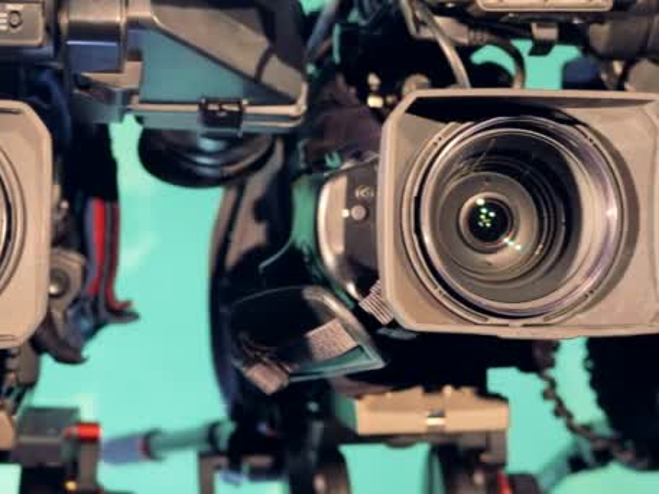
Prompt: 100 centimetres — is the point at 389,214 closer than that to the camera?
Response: Yes.

